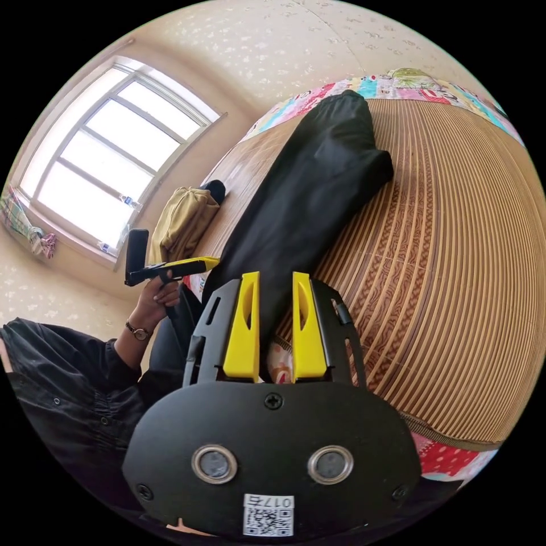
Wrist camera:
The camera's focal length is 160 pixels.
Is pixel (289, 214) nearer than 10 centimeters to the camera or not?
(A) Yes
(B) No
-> (B)
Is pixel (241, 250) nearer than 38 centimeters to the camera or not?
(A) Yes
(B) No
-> (A)
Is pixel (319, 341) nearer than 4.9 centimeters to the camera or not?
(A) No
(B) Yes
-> (A)
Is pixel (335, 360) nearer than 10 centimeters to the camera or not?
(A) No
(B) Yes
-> (B)
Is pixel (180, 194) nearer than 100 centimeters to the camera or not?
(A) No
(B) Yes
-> (B)
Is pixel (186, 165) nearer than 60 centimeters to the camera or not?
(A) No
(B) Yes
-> (A)
